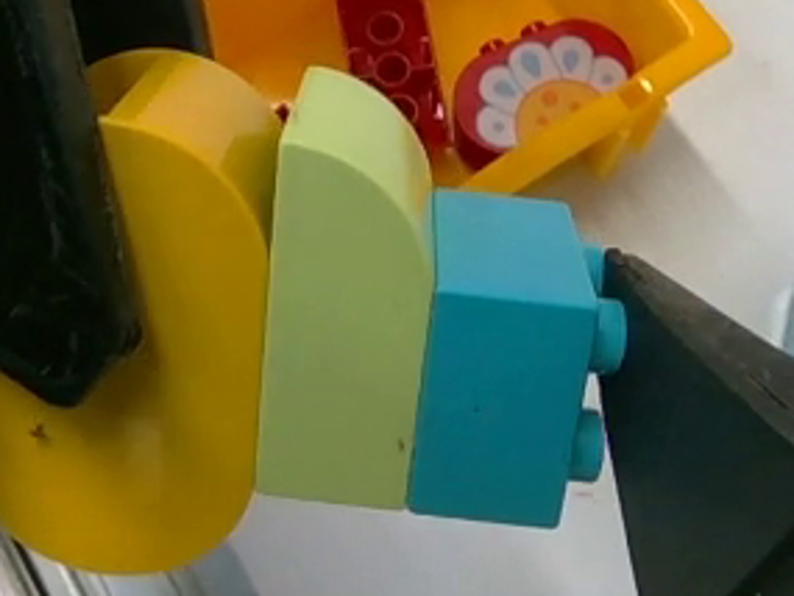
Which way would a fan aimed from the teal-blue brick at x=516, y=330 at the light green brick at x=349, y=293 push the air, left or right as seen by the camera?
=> left
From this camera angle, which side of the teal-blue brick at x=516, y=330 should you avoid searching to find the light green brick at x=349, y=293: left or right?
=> right
